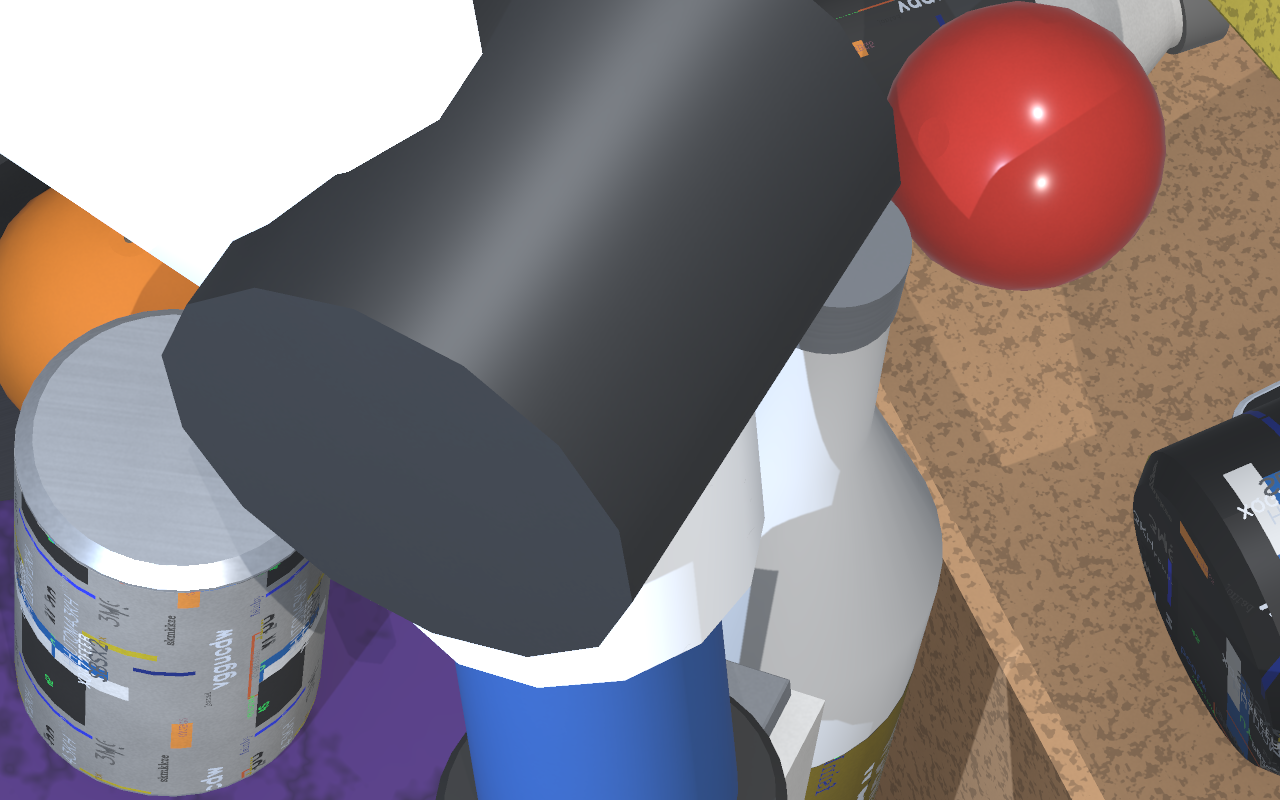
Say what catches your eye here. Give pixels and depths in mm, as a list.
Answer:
- can (150, 582): 1181 mm

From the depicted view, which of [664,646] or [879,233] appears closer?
[664,646]

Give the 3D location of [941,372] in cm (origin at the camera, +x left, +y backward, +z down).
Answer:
(-7.7, -135.3, -0.7)

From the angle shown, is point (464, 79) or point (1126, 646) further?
point (1126, 646)

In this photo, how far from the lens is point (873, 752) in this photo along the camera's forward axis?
3.750 feet

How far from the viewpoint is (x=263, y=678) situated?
1233mm

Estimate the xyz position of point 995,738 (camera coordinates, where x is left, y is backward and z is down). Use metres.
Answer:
(-0.080, -1.194, 0.076)

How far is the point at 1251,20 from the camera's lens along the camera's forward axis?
4.410ft

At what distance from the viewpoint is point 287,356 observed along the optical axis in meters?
0.823

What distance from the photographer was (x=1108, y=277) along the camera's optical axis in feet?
4.505

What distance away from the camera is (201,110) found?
82.4cm

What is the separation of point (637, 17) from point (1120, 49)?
1.546 feet

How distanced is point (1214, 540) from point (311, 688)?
0.717 ft

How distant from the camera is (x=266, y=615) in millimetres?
1206

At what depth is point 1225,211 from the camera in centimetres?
138.7

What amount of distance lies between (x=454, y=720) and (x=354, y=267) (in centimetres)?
49.3

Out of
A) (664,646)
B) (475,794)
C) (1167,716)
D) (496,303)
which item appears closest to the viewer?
(496,303)
